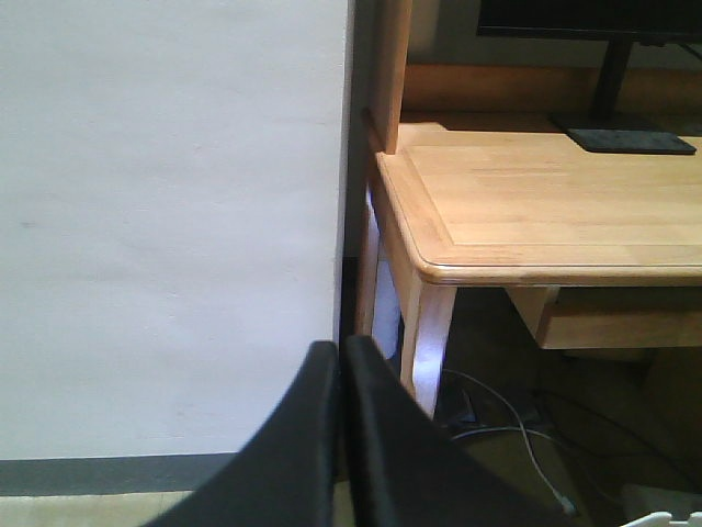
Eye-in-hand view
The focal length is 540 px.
Tell me the distance between the point at column 21, row 126 and the point at column 276, row 343. Report lengths in inches. Reply in plain English.
=> 19.8 in
Tell me the distance between the point at column 524, row 370 and the point at column 568, row 150. Report lengths in inches. Reply in plain English.
=> 33.2 in
Tell me the distance between the point at column 247, row 276 and the point at column 24, row 235. Report lengths in inches. Reply in plain English.
=> 12.8 in
Which is nearer to the camera, would you say: the point at column 104, row 174 or the point at column 524, row 370? Reply in plain English.
=> The closer one is the point at column 104, row 174.
Which has more distance from the camera: the point at column 21, row 126 or the point at column 247, row 276? Reply in plain English.
=> I'd go with the point at column 247, row 276.
Quick one: how much further out is the point at column 276, row 343 than the point at column 24, row 235 in inches? Reply in plain English.
=> 5.6 in, approximately.
